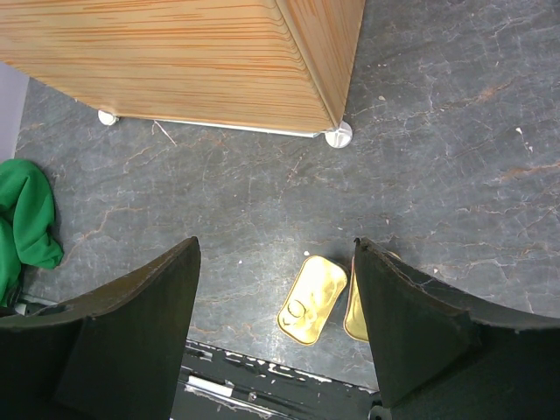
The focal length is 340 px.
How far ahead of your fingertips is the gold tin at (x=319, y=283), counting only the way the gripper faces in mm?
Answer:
103
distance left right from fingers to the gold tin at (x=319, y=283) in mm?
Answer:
49 to the right
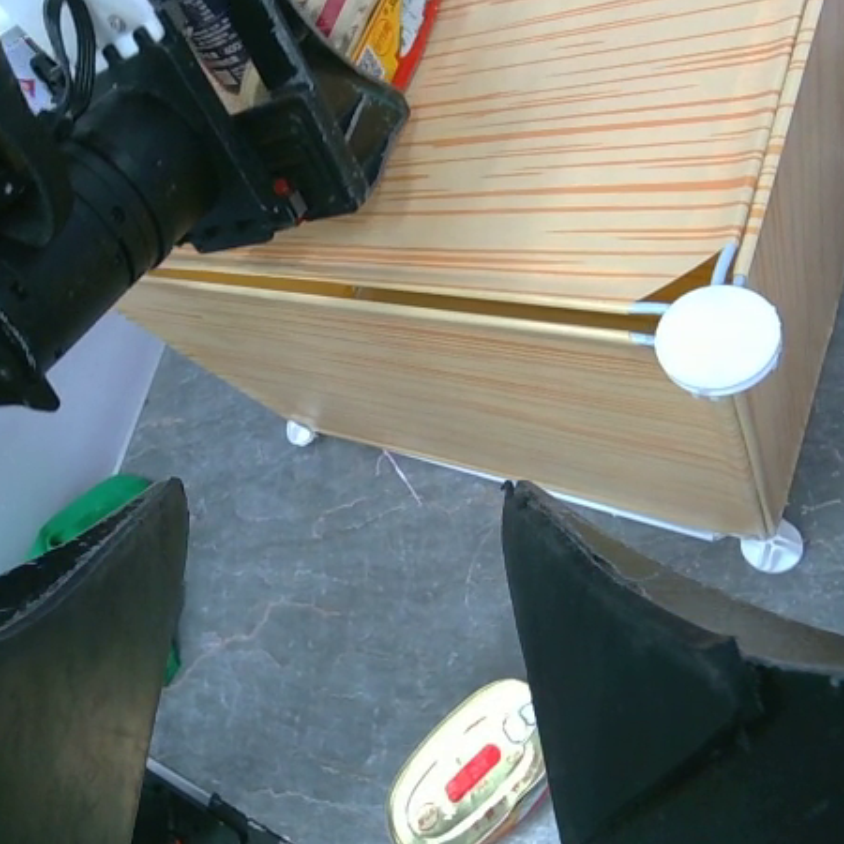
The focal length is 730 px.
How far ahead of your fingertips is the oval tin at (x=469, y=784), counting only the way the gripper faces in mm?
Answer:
37
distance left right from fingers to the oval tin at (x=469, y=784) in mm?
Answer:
82 to the right
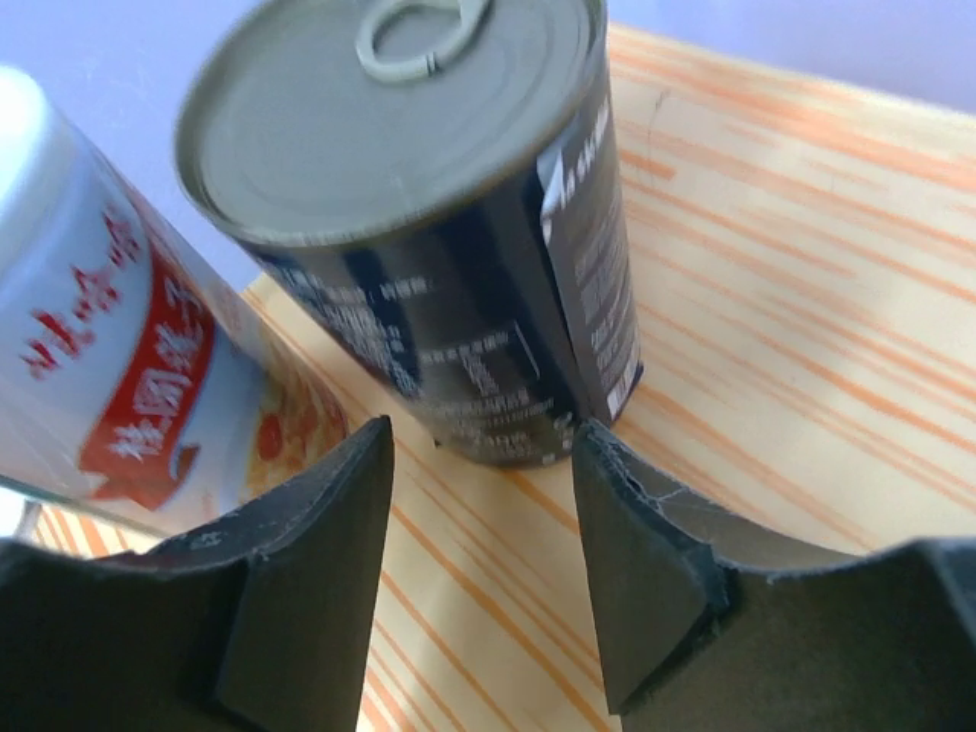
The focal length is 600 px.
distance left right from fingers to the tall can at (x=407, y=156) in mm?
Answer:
10 to the left
